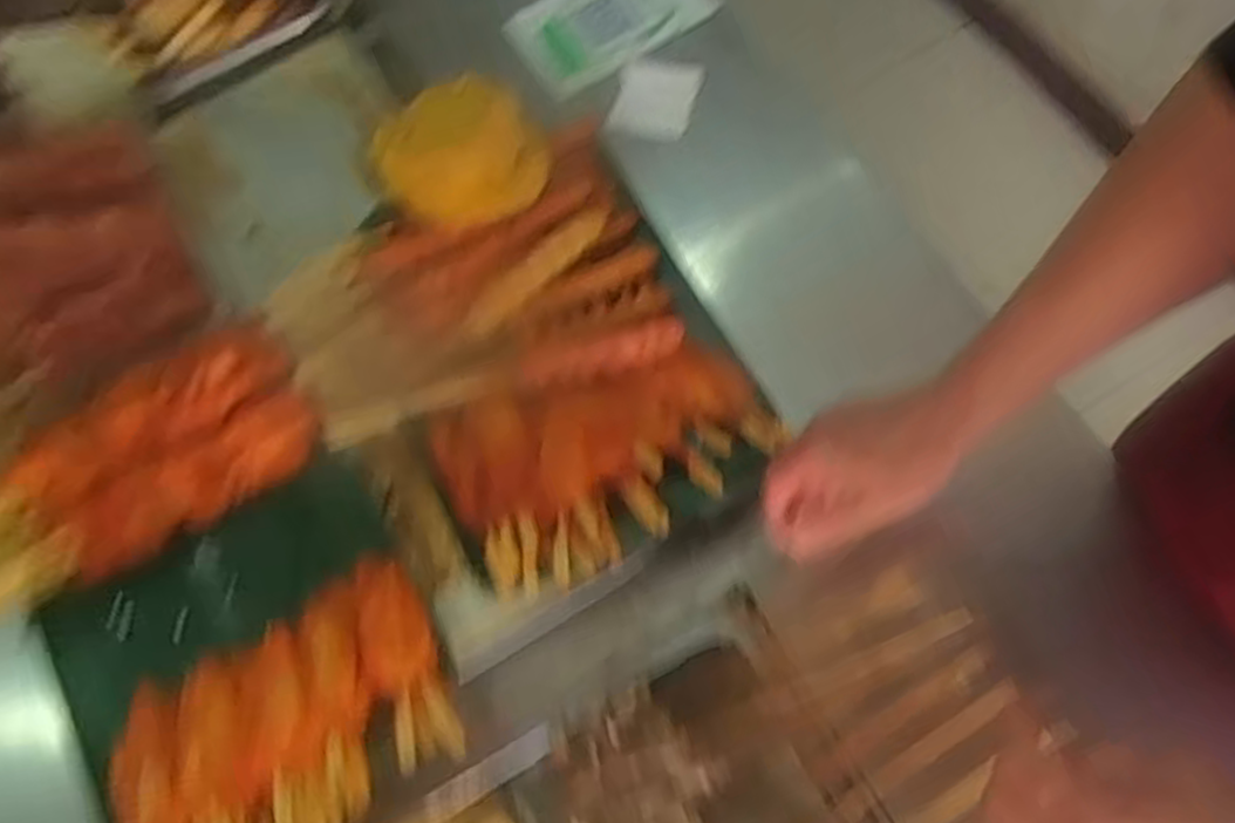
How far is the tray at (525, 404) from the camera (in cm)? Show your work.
Endpoints: (378, 205), (614, 589)
Actual span ≈ 35.9 cm
Span in the image = √((614 − 378)² + (589 − 205)²) = 451 px
Focal length ≈ 880 px
Depth = focal length × actual span ÷ span in the image = 880 × 35.9 ÷ 451 = 70.0 cm
